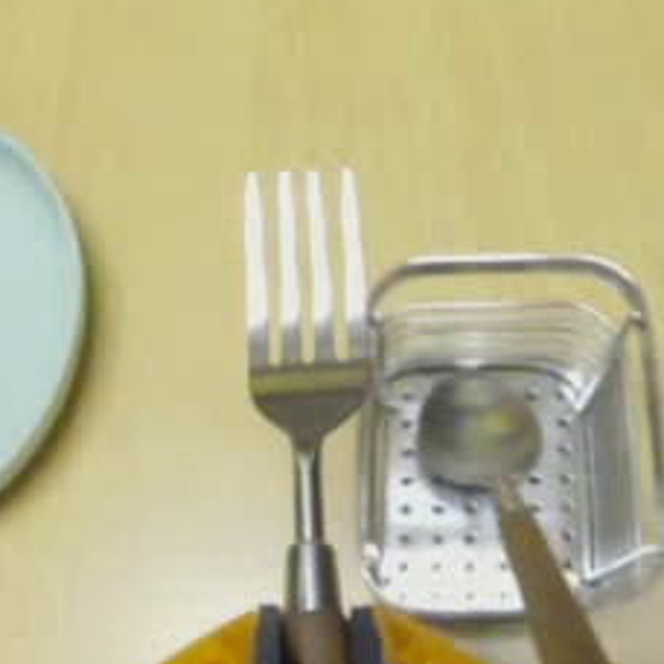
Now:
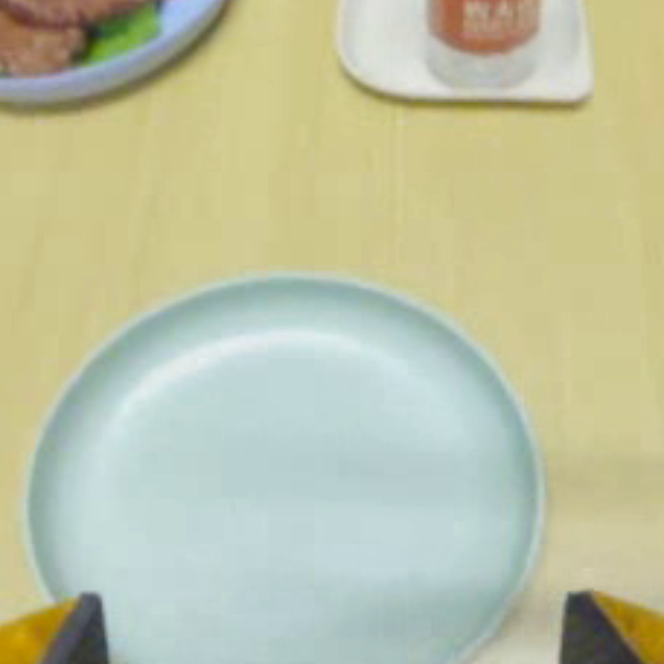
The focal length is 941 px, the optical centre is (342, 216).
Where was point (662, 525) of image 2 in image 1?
[239, 345]
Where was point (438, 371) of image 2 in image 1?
[12, 197]
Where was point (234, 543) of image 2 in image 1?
out of view
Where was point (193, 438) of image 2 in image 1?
out of view
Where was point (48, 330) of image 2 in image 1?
out of view
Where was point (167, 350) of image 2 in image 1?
out of view
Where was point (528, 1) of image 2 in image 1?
out of view
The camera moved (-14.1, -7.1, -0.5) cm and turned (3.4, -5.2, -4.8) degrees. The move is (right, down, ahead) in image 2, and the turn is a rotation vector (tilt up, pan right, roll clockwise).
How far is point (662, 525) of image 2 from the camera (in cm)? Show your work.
Same point in image 1: (239, 345)
Lens distortion: too large to triangulate
Depth by eye ~ 34.4 cm
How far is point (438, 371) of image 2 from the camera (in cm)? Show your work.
Same point in image 1: (12, 197)
Lens distortion: too large to triangulate
Depth by eye ~ 38.6 cm
